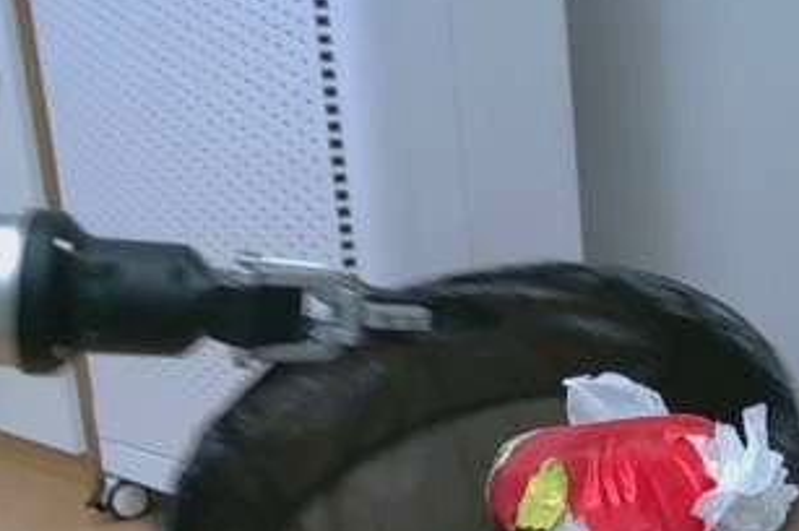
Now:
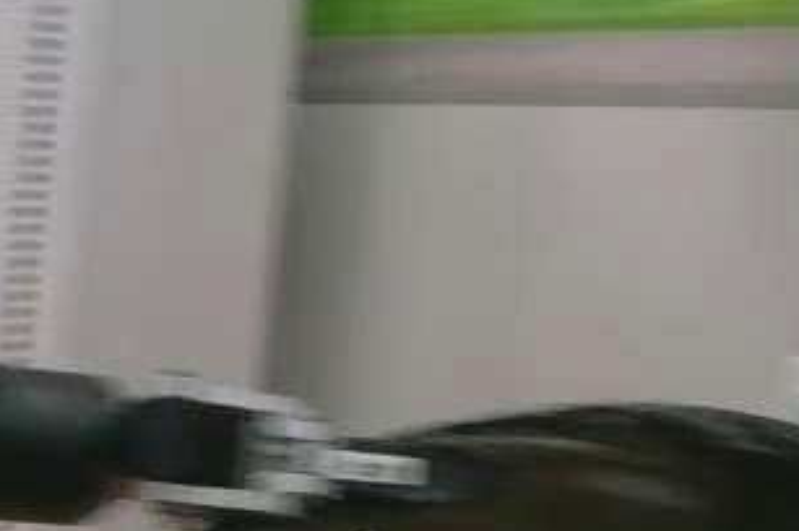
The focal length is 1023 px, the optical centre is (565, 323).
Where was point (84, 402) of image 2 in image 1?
moved
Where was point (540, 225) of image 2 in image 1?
out of view
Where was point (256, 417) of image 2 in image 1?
moved
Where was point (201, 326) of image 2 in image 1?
[519, 154]
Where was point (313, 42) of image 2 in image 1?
out of view
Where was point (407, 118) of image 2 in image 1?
out of view
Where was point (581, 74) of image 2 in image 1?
out of view
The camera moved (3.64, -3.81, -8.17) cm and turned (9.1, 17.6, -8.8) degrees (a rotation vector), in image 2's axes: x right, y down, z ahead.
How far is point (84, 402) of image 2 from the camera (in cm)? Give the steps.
In image 1: it moved, so can't triangulate
Depth ≈ 30.1 cm
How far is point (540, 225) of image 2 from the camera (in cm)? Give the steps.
In image 1: out of view, so can't triangulate
Depth ≈ 115.3 cm
